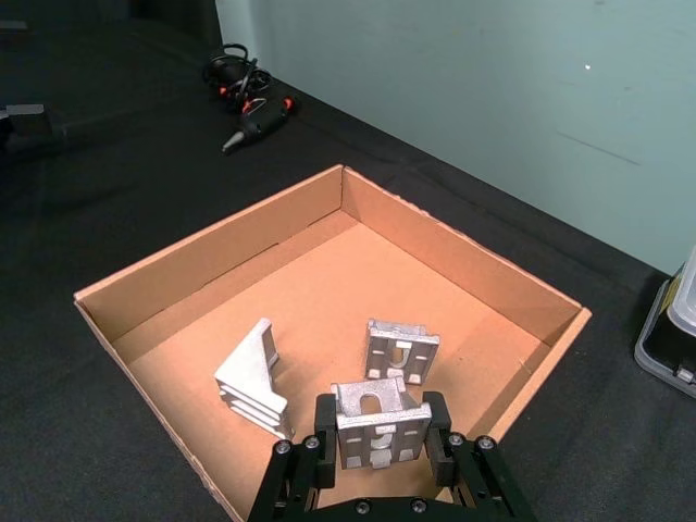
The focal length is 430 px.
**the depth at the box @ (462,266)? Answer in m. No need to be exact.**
0.29m.

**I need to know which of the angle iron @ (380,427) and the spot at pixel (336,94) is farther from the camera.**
The spot at pixel (336,94).

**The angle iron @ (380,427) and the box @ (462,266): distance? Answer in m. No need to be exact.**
0.17m.

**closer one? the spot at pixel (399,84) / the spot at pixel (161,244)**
The spot at pixel (161,244).

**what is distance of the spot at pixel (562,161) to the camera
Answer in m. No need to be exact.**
0.61m.

